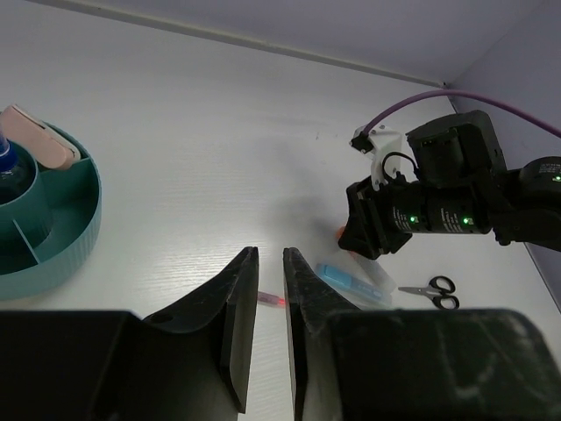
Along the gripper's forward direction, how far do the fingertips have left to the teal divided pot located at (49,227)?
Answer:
~10.9 cm
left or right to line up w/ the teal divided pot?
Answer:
Left
